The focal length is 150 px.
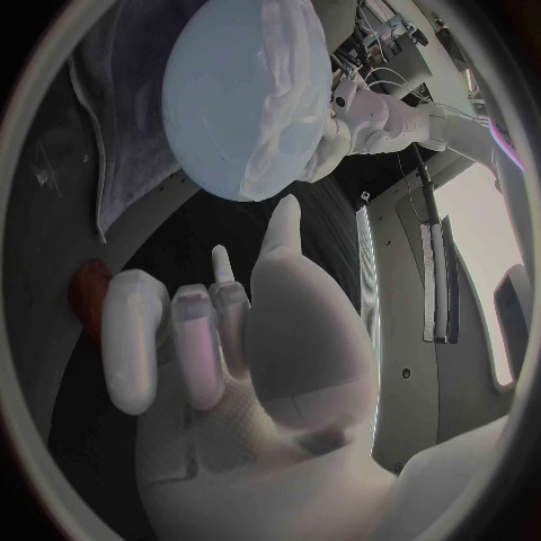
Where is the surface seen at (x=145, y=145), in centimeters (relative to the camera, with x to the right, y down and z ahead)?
(-15.4, -12.8, 13.3)

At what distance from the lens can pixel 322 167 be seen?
0.248 m

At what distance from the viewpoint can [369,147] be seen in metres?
0.226

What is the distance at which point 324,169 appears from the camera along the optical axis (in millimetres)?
253

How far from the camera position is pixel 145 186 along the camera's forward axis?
17.8 cm

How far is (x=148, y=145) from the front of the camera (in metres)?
0.136

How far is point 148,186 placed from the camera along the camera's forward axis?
18.4 cm

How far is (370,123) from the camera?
185 millimetres

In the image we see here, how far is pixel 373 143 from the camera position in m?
0.213

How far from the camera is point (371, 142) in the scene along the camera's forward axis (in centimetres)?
21.5
